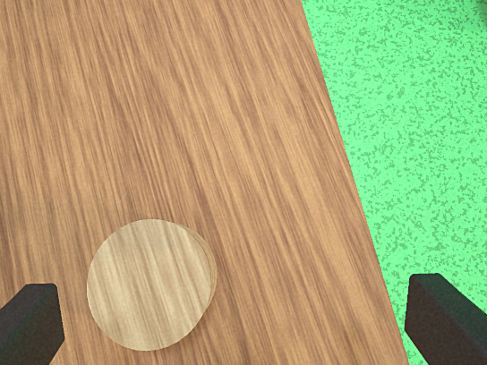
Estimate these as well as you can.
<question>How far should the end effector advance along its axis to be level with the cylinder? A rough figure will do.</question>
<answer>~6 centimeters</answer>
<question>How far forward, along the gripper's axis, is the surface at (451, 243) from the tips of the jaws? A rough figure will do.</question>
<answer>~8 centimeters</answer>
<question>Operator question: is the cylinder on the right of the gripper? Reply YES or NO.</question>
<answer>NO</answer>
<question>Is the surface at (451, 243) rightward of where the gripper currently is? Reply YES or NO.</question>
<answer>YES</answer>
